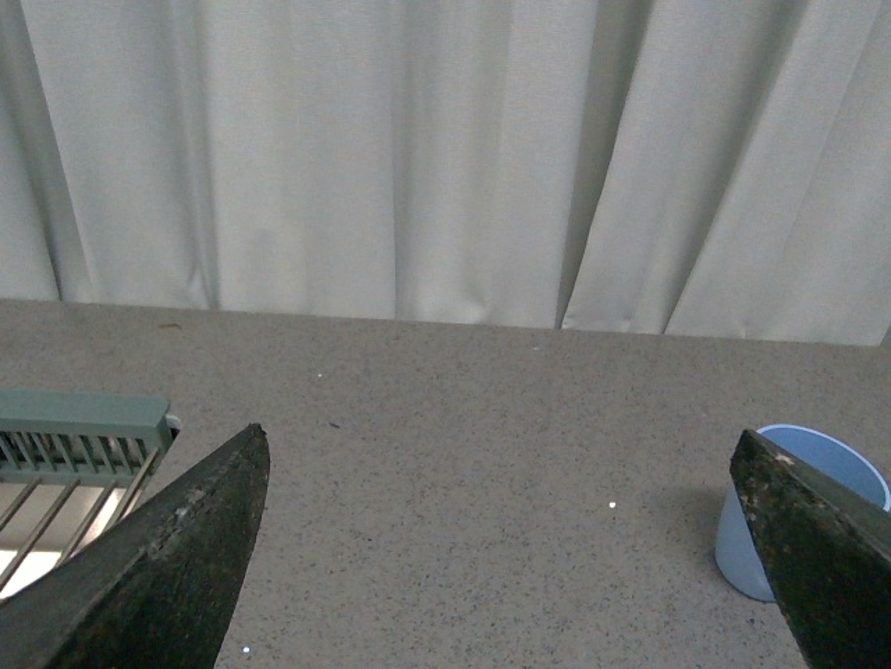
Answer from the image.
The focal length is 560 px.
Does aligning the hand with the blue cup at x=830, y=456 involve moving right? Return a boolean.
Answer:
True
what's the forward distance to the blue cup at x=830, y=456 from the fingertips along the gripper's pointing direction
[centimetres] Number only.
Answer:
20.6
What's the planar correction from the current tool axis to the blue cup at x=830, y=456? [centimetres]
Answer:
25.2 to the right / 18.3 down
